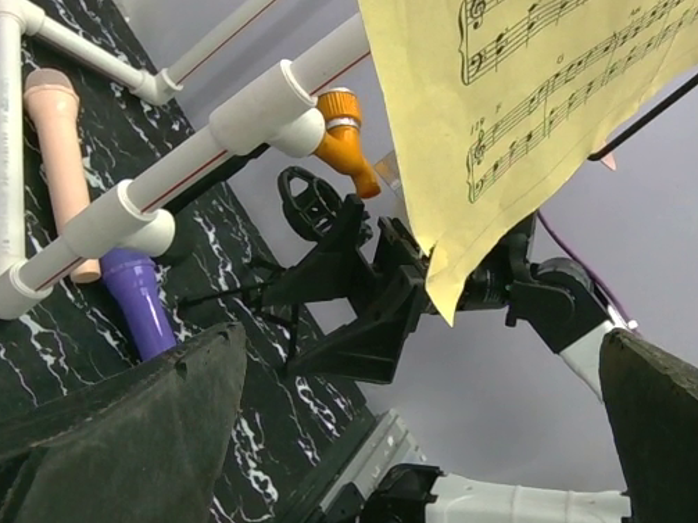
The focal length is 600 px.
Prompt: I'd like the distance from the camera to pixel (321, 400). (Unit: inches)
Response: 31.8 in

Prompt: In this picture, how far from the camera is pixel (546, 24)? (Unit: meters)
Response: 0.136 m

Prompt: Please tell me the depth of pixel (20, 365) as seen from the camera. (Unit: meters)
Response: 0.511 m

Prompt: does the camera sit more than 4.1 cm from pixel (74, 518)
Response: yes

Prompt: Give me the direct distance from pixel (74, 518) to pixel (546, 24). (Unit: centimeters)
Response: 13.2 cm

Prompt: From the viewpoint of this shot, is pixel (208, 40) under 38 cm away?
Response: no

